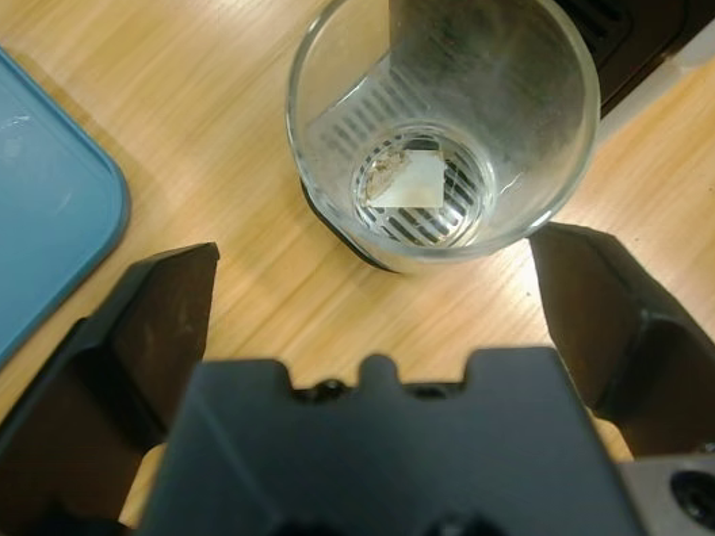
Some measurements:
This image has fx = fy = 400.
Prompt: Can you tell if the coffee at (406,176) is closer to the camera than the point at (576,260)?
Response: no

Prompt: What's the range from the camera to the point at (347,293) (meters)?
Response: approximately 0.199 m

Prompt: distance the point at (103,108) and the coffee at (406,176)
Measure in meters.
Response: approximately 0.168 m

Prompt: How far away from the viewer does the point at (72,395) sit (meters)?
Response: approximately 0.071 m

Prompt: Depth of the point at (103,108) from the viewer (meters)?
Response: approximately 0.217 m

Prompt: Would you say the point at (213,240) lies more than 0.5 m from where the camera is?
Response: no

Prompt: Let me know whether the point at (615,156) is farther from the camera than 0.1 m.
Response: yes

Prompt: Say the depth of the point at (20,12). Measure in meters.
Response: approximately 0.227 m

